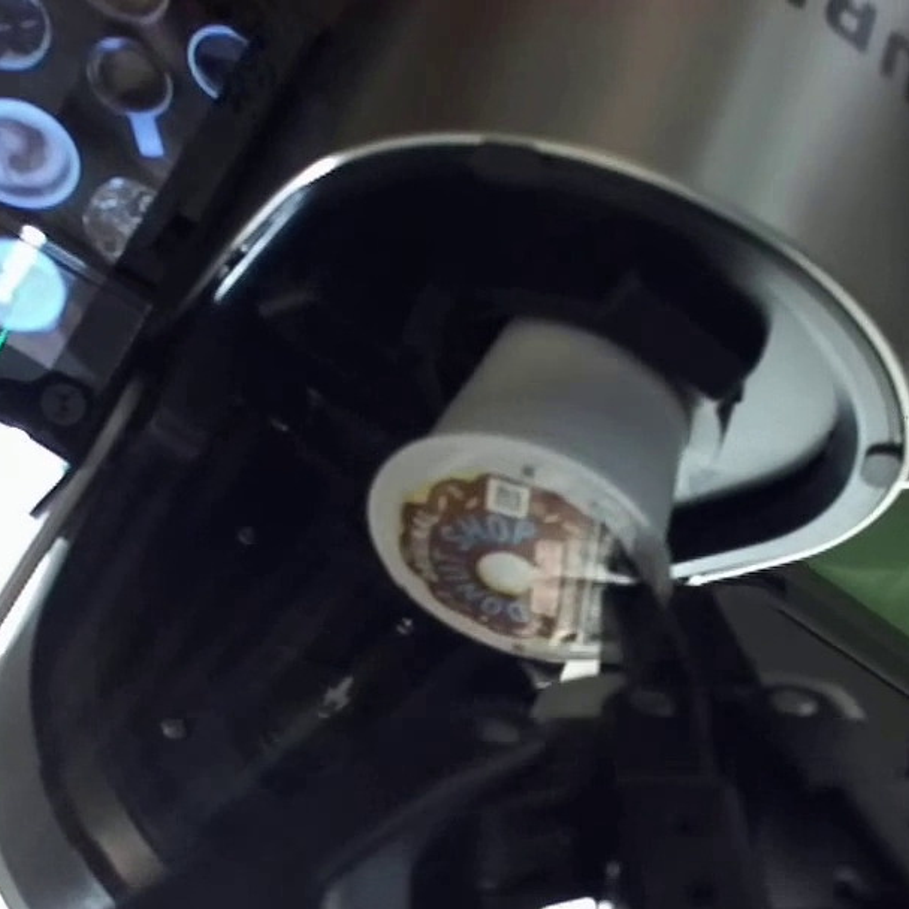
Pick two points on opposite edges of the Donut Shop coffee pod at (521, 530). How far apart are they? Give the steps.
True span ≈ 5.7 cm
Edges: (441, 620), (662, 375)
Apparent span = √((662 - 441)² + (620 - 375)²) = 330 px
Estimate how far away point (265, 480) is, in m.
0.227
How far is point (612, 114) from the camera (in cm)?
14.6
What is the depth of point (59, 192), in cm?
21.9
